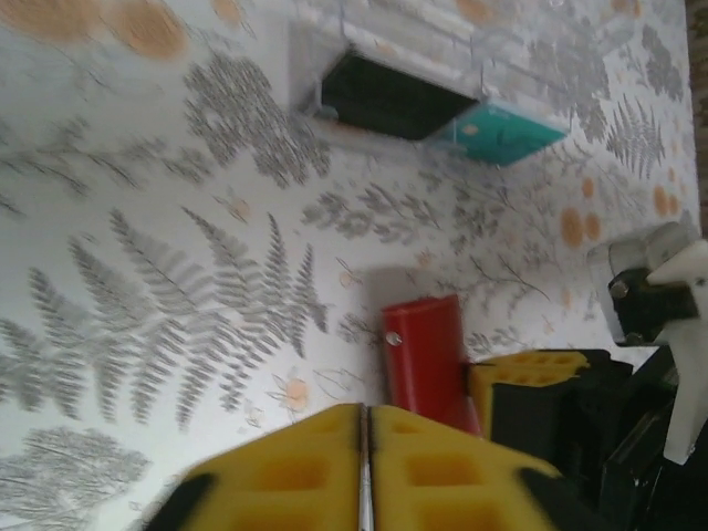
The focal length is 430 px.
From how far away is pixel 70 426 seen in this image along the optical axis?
17.0 cm

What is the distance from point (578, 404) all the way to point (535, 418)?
19 millimetres

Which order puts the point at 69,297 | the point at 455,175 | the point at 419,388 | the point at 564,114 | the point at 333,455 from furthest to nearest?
1. the point at 564,114
2. the point at 455,175
3. the point at 419,388
4. the point at 69,297
5. the point at 333,455

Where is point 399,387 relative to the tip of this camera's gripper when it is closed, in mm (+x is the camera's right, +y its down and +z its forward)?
(21, 31, 136)

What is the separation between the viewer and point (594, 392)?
0.18 metres

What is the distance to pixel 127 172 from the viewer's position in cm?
18.9

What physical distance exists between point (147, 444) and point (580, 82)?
476 mm

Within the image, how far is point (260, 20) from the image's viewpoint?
230mm

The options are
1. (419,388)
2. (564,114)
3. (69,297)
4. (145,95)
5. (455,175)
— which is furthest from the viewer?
(564,114)

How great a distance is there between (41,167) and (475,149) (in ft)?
0.84

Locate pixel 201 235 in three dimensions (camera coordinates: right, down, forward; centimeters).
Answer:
(-7.4, -1.5, 20.5)

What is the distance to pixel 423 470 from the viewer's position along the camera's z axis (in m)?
0.07

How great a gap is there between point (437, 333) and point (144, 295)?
0.494ft

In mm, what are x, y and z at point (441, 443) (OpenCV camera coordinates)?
(14, 29, 71)

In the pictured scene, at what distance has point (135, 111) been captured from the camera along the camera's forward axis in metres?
0.19

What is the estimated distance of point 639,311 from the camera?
0.15 meters

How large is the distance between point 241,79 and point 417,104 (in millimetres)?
97

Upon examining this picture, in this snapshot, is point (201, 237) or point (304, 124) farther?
point (304, 124)

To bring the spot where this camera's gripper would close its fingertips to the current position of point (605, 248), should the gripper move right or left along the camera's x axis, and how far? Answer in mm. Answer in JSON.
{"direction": "right", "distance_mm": 91}

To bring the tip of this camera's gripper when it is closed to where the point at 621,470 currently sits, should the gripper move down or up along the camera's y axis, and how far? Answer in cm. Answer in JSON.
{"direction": "down", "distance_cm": 3.3}

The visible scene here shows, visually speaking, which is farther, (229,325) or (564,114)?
(564,114)

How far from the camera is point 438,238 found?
29.7cm

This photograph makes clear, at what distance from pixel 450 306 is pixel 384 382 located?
0.200 feet

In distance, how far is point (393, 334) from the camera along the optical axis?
0.23 metres

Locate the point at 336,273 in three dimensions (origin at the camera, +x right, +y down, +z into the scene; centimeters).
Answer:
(-1.2, 0.4, 24.8)

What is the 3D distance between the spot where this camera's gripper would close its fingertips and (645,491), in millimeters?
121

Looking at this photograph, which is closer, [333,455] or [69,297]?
[333,455]
